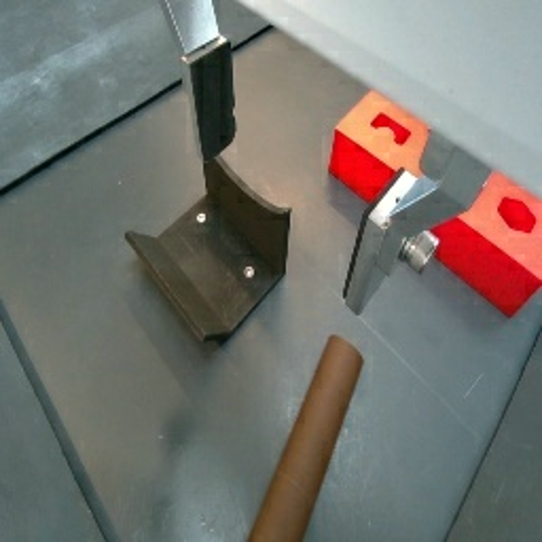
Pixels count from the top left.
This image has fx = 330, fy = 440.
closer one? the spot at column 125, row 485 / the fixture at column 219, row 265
the spot at column 125, row 485

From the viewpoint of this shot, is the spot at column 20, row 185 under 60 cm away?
yep

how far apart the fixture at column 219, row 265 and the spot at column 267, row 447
around 14.1 cm

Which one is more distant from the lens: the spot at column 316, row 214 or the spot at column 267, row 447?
the spot at column 316, row 214

